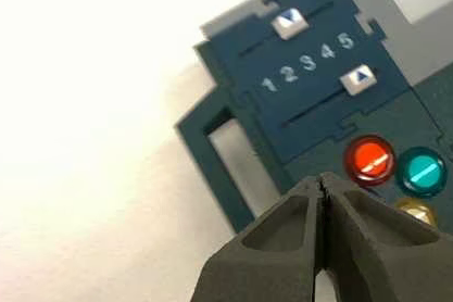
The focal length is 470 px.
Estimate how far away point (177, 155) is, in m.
0.39
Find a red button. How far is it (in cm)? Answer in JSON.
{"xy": [369, 161], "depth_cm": 29.3}
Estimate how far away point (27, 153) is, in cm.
38.3
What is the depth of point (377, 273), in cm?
7.9
